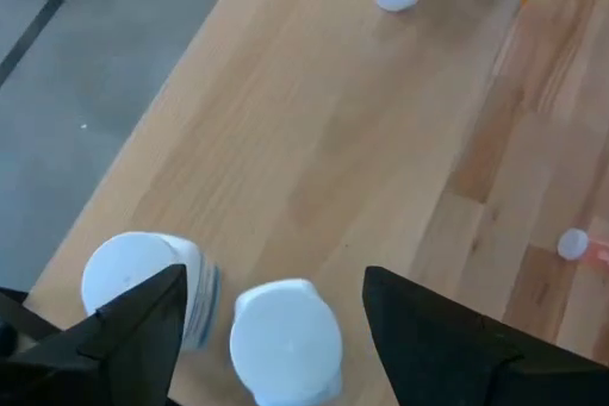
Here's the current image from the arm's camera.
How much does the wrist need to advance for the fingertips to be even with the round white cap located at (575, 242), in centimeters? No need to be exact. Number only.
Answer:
22
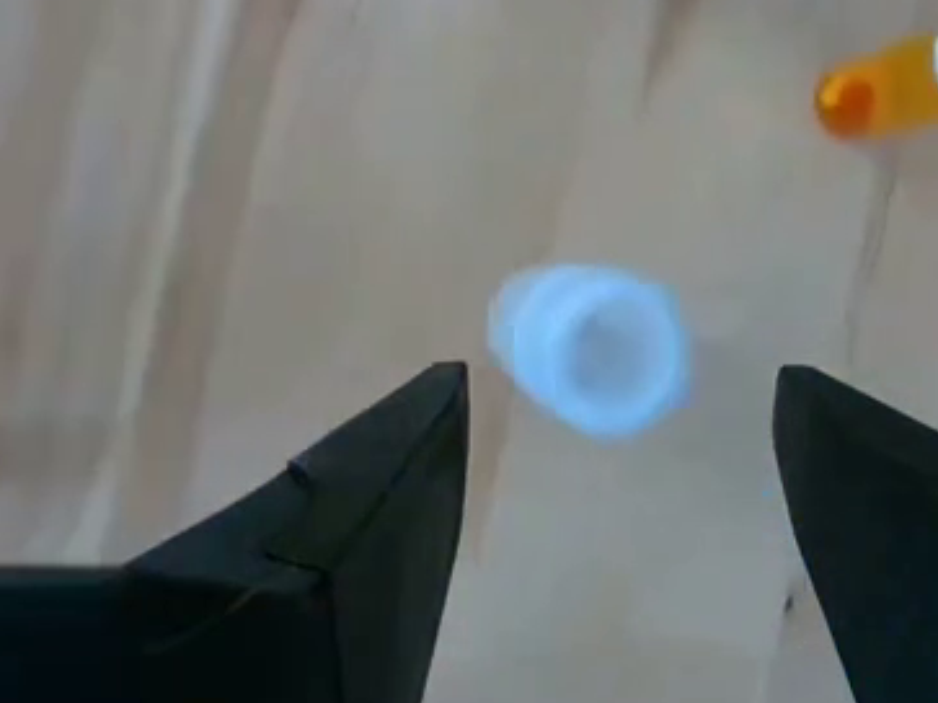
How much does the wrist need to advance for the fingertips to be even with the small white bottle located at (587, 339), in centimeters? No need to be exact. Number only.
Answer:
11
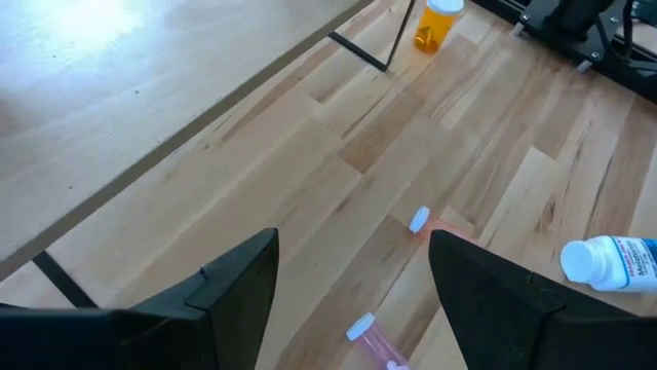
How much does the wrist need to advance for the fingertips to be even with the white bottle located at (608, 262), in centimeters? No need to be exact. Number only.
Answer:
17
